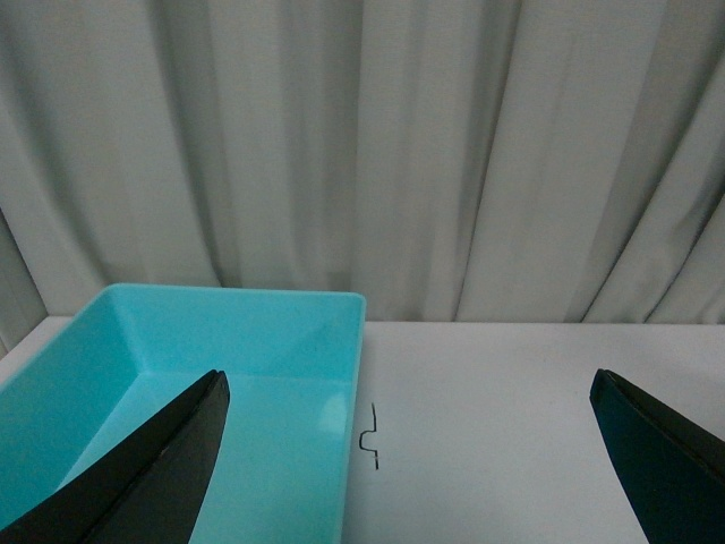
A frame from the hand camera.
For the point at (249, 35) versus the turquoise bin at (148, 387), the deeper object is the turquoise bin at (148, 387).
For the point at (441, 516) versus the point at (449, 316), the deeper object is the point at (449, 316).
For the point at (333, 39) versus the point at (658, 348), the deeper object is the point at (658, 348).
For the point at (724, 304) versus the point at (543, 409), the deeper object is the point at (724, 304).
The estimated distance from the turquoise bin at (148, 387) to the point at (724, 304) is 659mm.
